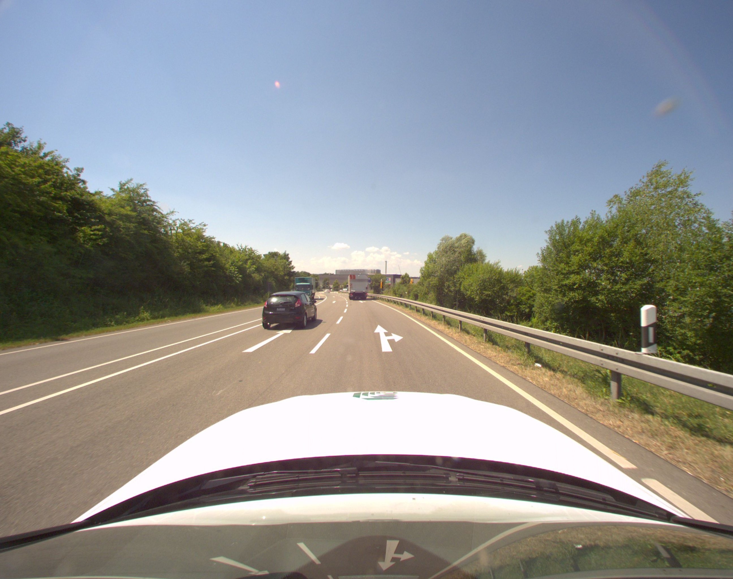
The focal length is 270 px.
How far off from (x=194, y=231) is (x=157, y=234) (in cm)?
776

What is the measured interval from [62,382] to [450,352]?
293 inches

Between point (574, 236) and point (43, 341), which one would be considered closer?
point (43, 341)

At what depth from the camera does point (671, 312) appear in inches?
485

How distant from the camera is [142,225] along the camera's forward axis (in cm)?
1843

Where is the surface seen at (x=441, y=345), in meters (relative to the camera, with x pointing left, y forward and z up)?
(-1.89, 7.35, -1.53)

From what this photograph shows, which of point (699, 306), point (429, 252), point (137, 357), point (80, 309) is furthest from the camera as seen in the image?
point (429, 252)

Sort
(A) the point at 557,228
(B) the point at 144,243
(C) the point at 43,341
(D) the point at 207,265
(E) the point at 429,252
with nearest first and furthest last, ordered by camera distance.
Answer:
(C) the point at 43,341 → (A) the point at 557,228 → (B) the point at 144,243 → (D) the point at 207,265 → (E) the point at 429,252

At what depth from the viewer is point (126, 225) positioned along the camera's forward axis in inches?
633

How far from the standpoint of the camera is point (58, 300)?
12444 millimetres

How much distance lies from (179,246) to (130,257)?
18.9 ft

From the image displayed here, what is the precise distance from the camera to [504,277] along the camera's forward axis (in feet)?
89.7

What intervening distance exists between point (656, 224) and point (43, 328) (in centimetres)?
2598

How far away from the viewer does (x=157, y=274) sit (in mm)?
18898

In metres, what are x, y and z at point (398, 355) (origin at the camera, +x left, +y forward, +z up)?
(-0.62, 6.34, -1.54)

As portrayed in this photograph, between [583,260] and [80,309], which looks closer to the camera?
[80,309]

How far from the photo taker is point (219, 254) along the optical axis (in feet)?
95.0

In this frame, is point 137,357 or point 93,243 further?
point 93,243

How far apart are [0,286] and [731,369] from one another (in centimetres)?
2926

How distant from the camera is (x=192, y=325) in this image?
1232 cm

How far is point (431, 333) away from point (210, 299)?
23.2 m

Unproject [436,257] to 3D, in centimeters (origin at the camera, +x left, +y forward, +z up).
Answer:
(-955, 4057, 440)

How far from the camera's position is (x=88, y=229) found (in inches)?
544
